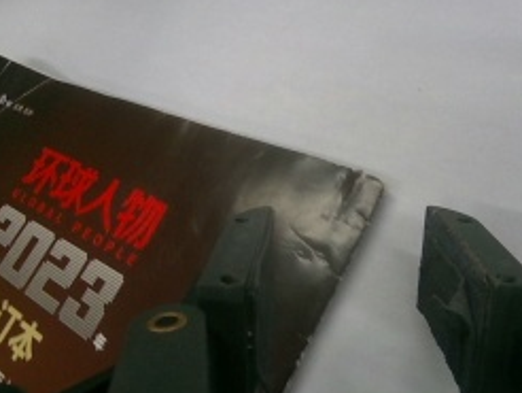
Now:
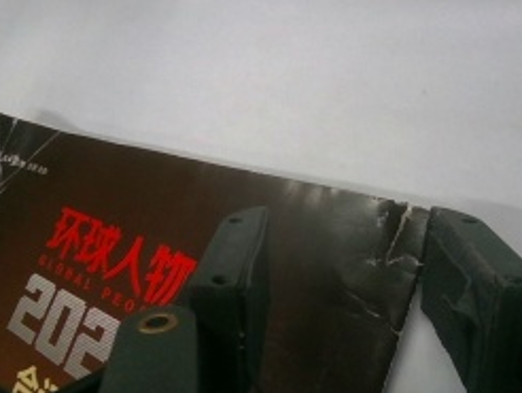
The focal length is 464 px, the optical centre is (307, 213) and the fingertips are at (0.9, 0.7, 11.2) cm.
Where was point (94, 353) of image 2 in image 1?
[58, 280]
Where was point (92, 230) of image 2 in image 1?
[70, 170]
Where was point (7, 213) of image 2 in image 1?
out of view
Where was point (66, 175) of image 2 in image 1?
[51, 118]
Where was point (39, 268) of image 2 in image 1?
[11, 200]
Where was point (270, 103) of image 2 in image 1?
[270, 82]
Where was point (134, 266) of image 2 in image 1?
[108, 205]
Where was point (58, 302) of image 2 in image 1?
[26, 232]
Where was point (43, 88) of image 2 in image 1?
[42, 38]
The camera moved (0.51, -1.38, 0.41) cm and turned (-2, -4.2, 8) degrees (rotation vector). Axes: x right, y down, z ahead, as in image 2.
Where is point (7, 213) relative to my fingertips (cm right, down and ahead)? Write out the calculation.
Same point in image 1: out of view, so can't triangulate
Depth ≈ 19.1 cm
Right of the camera ≈ -12.5 cm
Down from the camera ≈ 0.0 cm
Offset = (right, down, depth) − fingertips = (-12.5, 0.0, 19.1) − (0.9, 0.7, 11.2) = (-13.4, -0.7, 7.9) cm
Between the fingers? no
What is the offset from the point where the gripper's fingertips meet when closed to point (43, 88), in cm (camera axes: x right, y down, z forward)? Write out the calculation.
Same point in image 1: (42, 38)
Lens distortion: small
Without the rotation = (42, 38) rotated by (2, 4.2, -8) degrees = (61, 62)
Shift in y = 62 − 88 = -26 px
Pixels from centre = 62 − 213 = -151 px
Depth = (focal length × move down − pixels from centre × move ahead) / shift = (464 × (-1.38) − (-151) × 0.41) / (-26) = (-640.32 − (-61.91)) / (-26) = -578.41 / (-26) = 22.2 cm
Right of the camera ≈ -12.8 cm
Down from the camera ≈ -6.0 cm
Offset = (right, down, depth) − fingertips = (-12.8, -6.0, 22.2) − (0.9, 0.7, 11.2) = (-13.7, -6.7, 11.0) cm
Between the fingers? no
